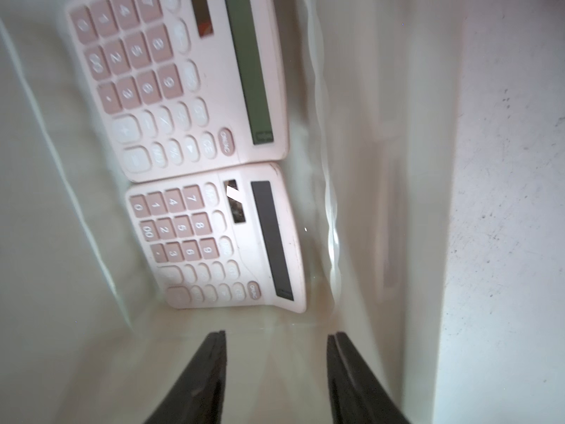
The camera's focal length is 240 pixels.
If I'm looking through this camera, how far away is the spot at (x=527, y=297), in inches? Roughly 9.4 in from the viewpoint.
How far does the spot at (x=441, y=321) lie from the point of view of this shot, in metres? Close to 0.251 m.
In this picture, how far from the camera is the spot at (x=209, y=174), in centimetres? Roughly 18.5 cm.
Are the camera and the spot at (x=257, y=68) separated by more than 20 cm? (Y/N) N
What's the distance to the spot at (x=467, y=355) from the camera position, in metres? 0.265 m.
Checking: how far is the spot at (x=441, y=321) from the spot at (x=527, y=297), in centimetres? The distance is about 8.3 cm.
